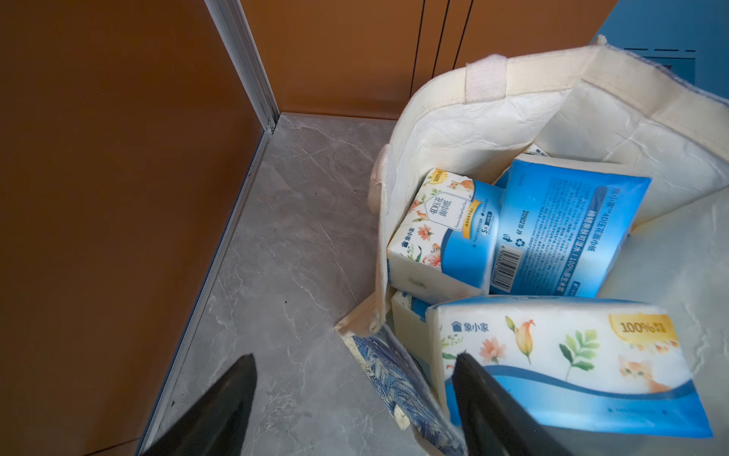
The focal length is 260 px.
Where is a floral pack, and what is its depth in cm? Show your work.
Location: (441, 246)
Edge pixels: (396, 230), (494, 245)
Span in the image = sqrt((494 - 396)**2 + (245 - 230)**2) = 99 px
True span ~ 9.0 cm
Depth = focal length * true span / span in the image = 260 * 9.0 / 99 = 23.6 cm
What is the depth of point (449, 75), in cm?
23.7
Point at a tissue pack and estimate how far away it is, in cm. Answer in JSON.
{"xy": [586, 360], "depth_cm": 14.9}
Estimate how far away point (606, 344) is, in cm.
15.0
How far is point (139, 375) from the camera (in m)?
0.36
